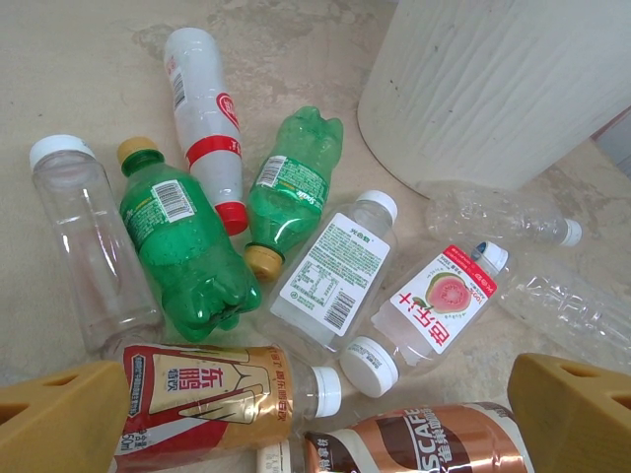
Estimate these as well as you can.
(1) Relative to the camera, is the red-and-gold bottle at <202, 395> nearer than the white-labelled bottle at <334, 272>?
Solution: Yes
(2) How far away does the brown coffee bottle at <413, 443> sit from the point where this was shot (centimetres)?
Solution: It's about 22.1 cm away.
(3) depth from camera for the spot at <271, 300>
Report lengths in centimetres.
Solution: Around 26.3 cm.
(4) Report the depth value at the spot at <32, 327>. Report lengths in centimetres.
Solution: I'd estimate 24.2 cm.
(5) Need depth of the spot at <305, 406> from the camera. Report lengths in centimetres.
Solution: It's about 22.4 cm away.
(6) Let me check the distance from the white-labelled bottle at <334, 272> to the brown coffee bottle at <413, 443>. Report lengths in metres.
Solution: ~0.120 m
